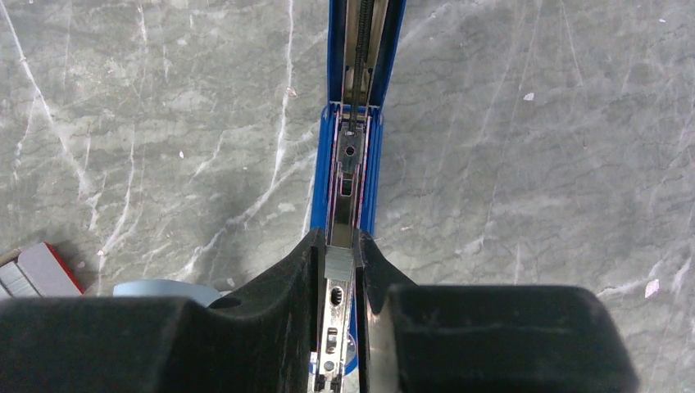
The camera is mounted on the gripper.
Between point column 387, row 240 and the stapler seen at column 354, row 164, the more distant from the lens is point column 387, row 240.
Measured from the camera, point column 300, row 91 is 185 mm away.
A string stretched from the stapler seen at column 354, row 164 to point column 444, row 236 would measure 71 mm.
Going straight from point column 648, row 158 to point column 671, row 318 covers 97 mm.
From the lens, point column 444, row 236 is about 198 mm away.
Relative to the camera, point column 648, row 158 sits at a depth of 192 mm.
